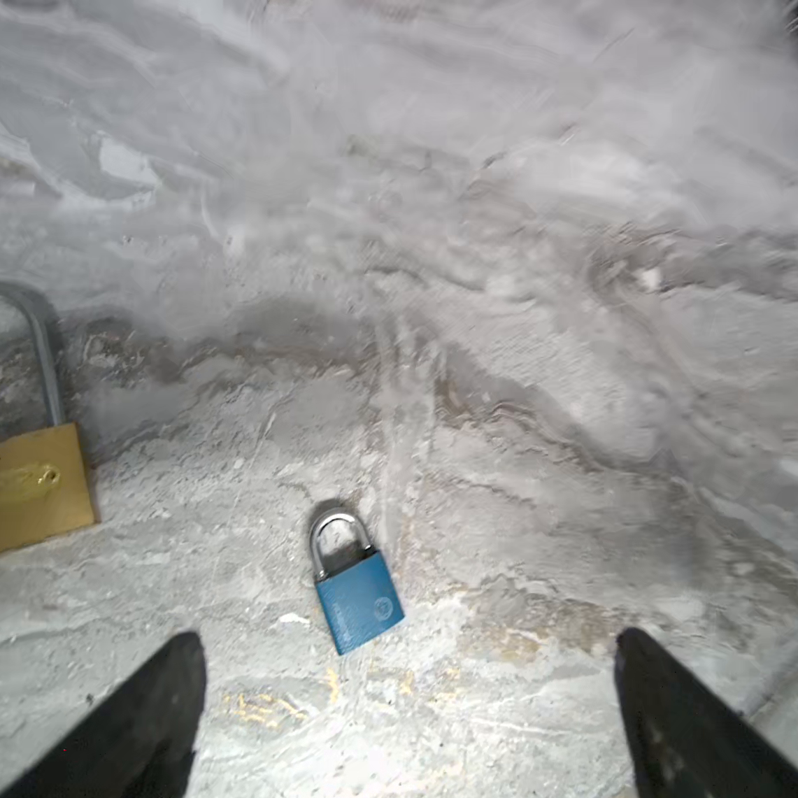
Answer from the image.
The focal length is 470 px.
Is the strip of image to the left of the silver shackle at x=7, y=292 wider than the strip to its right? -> no
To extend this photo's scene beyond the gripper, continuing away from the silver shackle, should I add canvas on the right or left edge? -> right
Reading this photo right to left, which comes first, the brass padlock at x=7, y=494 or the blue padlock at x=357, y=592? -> the blue padlock
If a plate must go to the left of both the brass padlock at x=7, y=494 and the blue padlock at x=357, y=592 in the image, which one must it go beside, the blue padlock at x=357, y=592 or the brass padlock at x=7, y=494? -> the brass padlock
